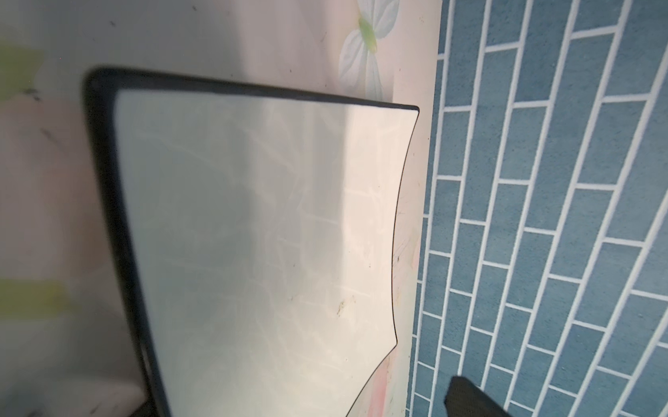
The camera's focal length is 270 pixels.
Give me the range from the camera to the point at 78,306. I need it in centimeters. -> 6.4 cm
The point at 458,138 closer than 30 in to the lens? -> yes
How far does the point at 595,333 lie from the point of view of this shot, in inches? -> 15.6 in
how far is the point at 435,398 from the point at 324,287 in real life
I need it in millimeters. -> 575 mm
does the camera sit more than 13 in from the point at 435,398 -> yes
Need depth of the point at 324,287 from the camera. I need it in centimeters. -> 16.3 cm
